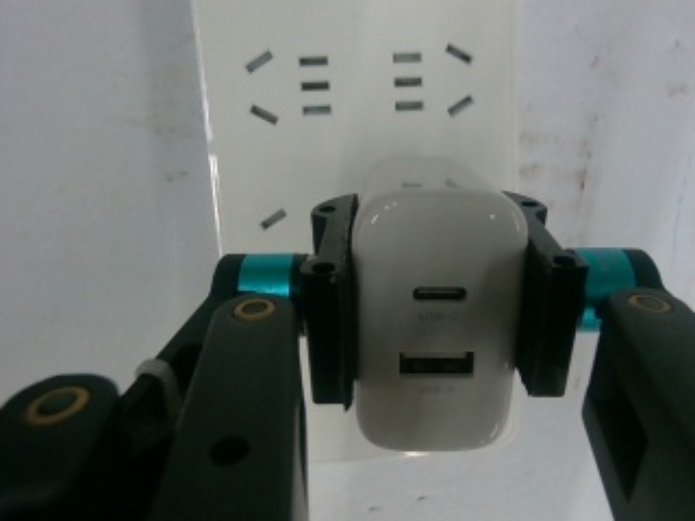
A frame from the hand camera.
Operator: How far into the scene is the power strip at pixel (242, 140), counting from the camera (cm)? Round it. Answer in a sentence.
Robot: It's roughly 13 cm from the lens.
Operator: The white charger at pixel (433, 326) — how wide is it in reality (cm)? Round it. Tell me briefly.
Robot: Looks like 3 cm.
Operator: How much distance lies between the white charger at pixel (433, 326) and the power strip at pixel (242, 140), point to point (cm)? Round it. Tell me briefly.
Robot: ~7 cm
